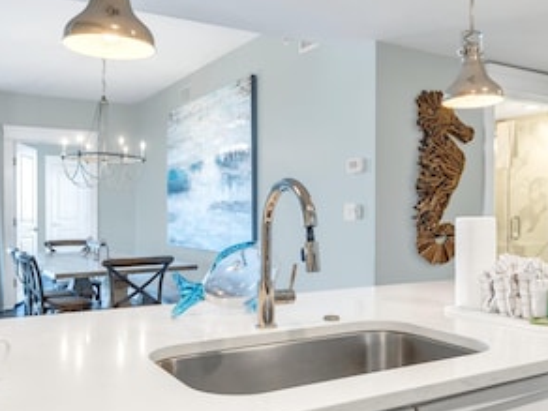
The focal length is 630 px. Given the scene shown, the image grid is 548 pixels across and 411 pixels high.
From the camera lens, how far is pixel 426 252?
3.88 metres

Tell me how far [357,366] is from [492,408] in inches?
21.6

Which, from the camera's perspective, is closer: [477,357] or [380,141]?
[477,357]

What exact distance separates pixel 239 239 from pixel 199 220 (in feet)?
2.67

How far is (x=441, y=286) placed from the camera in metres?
2.48

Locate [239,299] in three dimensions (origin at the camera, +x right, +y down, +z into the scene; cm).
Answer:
(-10, 27, 176)

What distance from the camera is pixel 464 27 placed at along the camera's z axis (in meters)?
3.50

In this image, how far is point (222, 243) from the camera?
5.39 meters

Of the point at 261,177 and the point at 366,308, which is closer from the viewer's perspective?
the point at 366,308

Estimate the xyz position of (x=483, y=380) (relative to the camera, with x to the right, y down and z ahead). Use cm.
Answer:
(38, 32, 108)

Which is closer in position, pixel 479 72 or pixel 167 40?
pixel 479 72

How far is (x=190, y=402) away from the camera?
919 mm

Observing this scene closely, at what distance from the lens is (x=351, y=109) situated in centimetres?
395

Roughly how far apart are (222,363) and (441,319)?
62 cm

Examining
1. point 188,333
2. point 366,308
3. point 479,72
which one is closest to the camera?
point 188,333

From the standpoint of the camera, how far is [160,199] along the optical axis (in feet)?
22.9

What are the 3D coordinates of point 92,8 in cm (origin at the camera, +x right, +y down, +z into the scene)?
(-39, -42, 145)

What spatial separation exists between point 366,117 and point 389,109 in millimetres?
141

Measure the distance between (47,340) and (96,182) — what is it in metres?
6.54

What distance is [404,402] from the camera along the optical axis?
988mm

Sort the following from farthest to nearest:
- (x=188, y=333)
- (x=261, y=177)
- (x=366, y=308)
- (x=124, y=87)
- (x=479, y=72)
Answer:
(x=124, y=87)
(x=261, y=177)
(x=479, y=72)
(x=366, y=308)
(x=188, y=333)

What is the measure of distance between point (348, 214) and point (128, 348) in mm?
2742

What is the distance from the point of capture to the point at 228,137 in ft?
17.7
